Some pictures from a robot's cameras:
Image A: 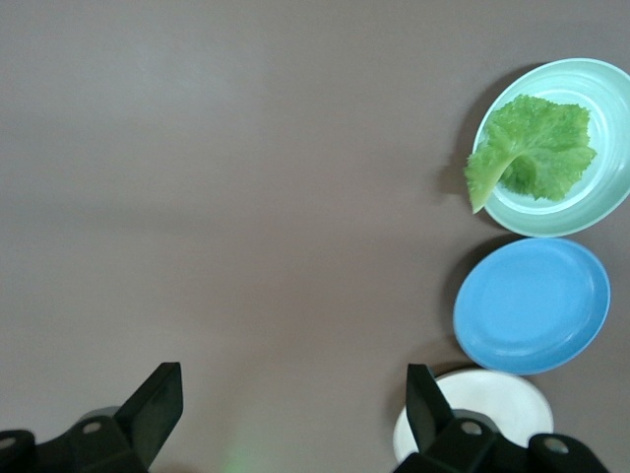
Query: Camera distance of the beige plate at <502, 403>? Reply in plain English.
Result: I'd say 56.3 cm.
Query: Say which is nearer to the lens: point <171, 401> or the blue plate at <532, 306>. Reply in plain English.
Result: The nearer one is point <171, 401>.
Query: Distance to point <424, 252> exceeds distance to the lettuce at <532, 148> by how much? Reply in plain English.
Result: 7.0 cm more distance.
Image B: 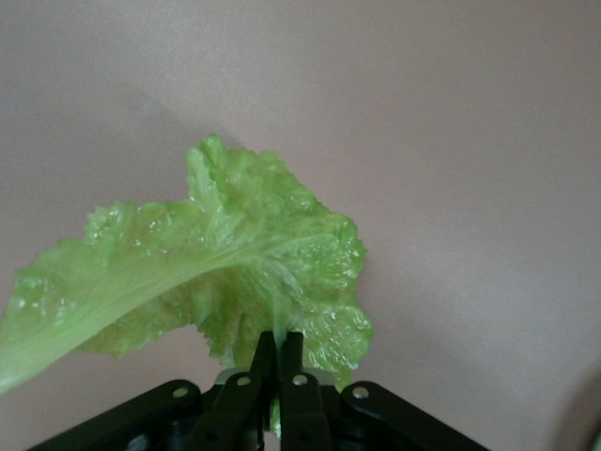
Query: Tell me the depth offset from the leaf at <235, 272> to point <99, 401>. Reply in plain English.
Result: Point <99, 401> is 11.2 cm farther back.
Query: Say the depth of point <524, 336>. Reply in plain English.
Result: Depth: 27.3 cm.
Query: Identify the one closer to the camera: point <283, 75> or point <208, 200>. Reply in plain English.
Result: Point <208, 200> sits closer.
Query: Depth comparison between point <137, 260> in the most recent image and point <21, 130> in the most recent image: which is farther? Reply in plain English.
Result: Point <21, 130> in the most recent image, by depth.
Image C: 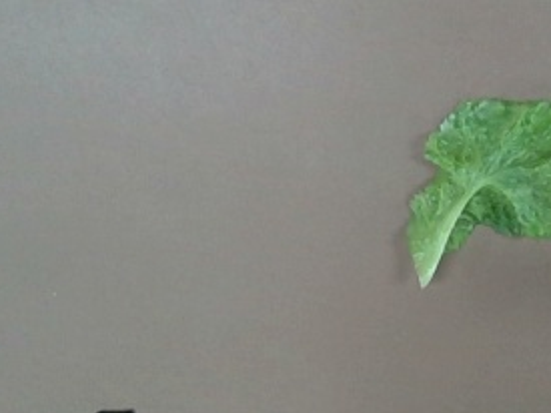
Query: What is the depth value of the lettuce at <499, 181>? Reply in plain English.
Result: 58.0 cm or so.
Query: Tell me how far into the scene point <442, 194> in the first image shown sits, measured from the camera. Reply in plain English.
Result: The camera is 47.6 cm from point <442, 194> in the first image shown.
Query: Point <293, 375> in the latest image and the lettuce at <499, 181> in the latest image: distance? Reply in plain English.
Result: Straight line: 23.2 cm.
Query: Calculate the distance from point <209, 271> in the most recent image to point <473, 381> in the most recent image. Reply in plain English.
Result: Around 23.3 cm, point to point.
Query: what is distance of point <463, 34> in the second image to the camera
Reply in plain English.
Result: The depth is 24.2 cm.
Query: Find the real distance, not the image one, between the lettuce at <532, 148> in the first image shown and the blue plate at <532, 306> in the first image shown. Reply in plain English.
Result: ~21.7 cm
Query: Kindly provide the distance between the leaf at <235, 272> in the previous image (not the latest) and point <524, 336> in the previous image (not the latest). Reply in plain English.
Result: Around 23.8 cm.
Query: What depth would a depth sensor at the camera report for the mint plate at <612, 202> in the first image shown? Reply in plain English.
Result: Its depth is about 45.0 cm.
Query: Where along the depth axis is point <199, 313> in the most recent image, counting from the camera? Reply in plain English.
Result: Maybe 65.5 cm.
